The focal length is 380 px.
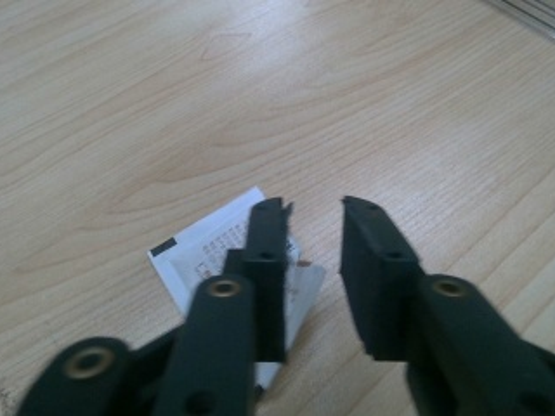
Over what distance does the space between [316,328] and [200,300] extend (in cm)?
7.3

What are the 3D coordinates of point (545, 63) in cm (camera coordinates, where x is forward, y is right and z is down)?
(18.4, 13.1, -7.1)

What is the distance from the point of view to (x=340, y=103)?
177 mm

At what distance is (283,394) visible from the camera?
0.12 metres

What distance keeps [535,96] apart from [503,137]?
0.03m

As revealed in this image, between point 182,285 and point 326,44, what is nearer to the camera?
point 182,285

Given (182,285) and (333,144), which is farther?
(333,144)

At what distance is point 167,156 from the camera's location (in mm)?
167

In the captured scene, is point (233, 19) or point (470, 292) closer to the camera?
point (470, 292)

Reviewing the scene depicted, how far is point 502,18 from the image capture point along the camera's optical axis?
20.0 cm

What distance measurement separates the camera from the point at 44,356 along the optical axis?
129 mm

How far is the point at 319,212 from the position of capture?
0.15 m

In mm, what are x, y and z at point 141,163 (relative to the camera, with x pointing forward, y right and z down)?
(165, -60, -19)

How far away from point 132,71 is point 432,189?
156 mm

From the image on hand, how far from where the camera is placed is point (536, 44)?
19.0 cm

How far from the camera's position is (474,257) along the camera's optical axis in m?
0.14

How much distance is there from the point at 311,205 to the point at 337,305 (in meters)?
0.04

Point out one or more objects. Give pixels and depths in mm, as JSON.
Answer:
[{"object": "white sachet", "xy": [210, 248], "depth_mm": 144}]
